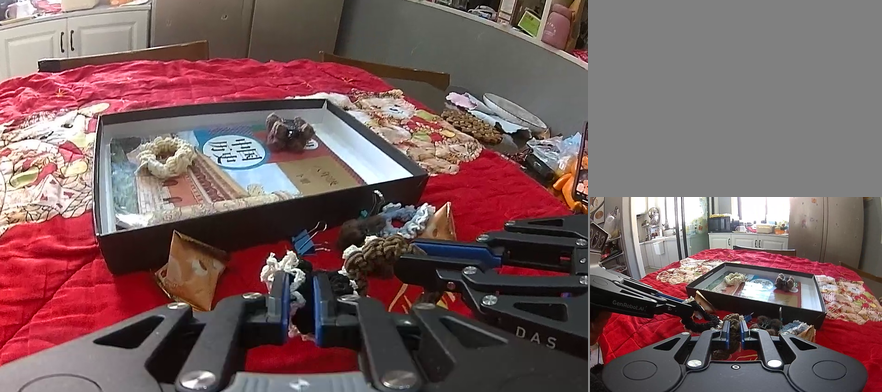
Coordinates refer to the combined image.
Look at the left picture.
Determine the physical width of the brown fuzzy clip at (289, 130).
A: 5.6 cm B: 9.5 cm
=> A
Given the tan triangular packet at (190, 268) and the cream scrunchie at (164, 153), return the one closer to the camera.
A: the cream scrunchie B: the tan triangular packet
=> B
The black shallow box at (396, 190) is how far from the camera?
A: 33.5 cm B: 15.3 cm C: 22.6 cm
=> A
